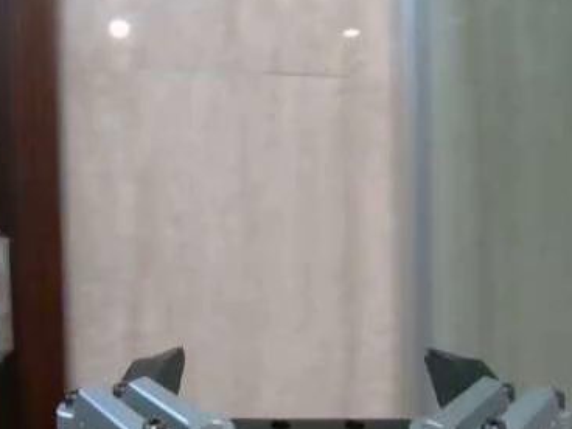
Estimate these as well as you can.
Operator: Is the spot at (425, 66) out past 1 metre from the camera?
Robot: No.
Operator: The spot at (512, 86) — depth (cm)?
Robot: 62.4
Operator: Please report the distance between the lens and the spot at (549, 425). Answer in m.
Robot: 0.161
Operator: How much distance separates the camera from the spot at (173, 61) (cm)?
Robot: 72.1
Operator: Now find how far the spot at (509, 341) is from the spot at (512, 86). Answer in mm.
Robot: 236
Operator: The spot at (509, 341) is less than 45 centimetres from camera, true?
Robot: No.
